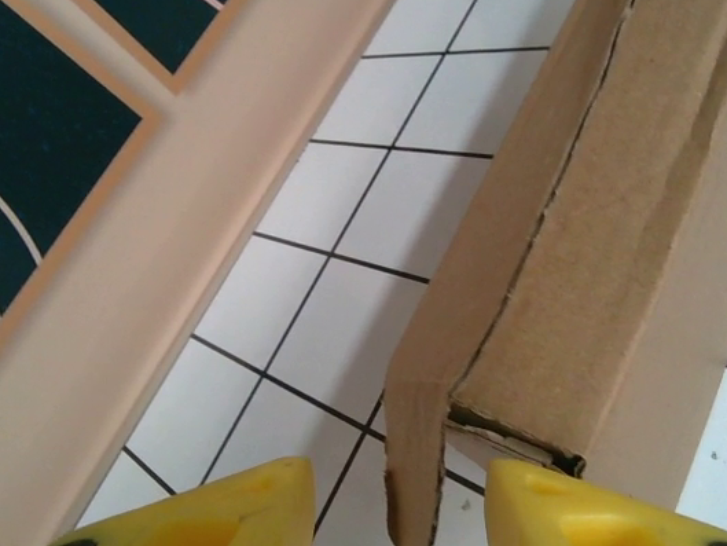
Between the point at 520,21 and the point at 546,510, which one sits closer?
the point at 546,510

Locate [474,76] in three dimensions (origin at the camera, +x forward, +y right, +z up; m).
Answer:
(0.420, 0.086, 0.152)

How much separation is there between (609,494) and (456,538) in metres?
0.21

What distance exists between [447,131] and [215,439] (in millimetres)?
278

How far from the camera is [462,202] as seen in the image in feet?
1.20

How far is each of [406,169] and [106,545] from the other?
36.8 cm

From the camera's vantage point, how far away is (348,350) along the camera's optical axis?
356mm

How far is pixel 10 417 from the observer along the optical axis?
404mm

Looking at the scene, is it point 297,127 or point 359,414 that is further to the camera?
point 297,127

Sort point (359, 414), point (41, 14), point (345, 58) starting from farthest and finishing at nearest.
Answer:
point (345, 58) > point (41, 14) > point (359, 414)

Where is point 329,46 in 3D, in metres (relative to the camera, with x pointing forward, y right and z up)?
(0.534, -0.033, 0.219)

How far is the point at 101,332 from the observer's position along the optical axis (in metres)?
0.44

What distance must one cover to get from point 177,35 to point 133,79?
0.05 meters

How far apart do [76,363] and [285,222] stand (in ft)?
0.64

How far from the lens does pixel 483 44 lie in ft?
1.43

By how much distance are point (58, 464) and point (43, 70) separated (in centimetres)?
29.2

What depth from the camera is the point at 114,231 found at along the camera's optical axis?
430mm

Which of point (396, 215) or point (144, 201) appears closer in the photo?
point (396, 215)

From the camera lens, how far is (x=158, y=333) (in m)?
0.47

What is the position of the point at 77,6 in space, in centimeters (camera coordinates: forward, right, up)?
(38.4, -19.6, 18.3)

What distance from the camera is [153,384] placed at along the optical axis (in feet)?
1.46

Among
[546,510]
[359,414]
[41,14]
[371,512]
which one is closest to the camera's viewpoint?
[546,510]

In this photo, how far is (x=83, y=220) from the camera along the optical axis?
1.354 ft
